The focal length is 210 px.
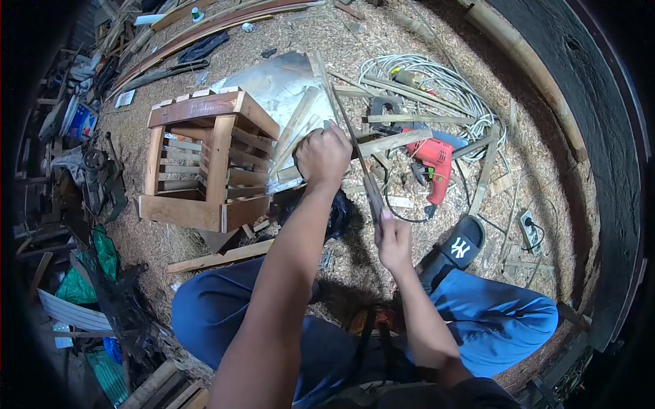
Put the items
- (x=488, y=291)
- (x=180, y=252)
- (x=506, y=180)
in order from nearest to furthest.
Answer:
(x=488, y=291) < (x=506, y=180) < (x=180, y=252)

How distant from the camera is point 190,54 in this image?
559mm

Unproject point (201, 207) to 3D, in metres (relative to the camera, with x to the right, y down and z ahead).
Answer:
(-0.175, -0.004, 0.236)

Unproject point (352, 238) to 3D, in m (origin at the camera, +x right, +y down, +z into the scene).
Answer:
(0.050, 0.081, 0.608)

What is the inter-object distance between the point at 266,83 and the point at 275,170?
0.667ft

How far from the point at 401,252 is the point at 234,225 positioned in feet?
0.866

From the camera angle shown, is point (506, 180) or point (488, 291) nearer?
point (488, 291)

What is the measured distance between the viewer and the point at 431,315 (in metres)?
0.320

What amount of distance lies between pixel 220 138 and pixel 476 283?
0.640 metres

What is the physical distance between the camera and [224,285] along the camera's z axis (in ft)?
0.789

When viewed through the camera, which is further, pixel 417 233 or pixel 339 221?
pixel 417 233

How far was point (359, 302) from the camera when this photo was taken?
0.617m

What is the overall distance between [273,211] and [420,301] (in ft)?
1.569

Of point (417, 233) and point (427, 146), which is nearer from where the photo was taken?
point (427, 146)

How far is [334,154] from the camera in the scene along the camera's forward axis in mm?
356

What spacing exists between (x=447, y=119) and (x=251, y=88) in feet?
1.762

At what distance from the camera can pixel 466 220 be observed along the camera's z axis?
21.89 inches

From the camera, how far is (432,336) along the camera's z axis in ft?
0.999

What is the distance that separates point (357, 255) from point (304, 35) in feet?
2.576

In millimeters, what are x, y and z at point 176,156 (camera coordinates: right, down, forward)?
(-302, -103, 305)

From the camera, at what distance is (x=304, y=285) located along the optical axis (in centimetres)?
23.2

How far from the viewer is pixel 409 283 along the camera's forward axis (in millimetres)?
339

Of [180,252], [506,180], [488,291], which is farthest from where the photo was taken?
[180,252]
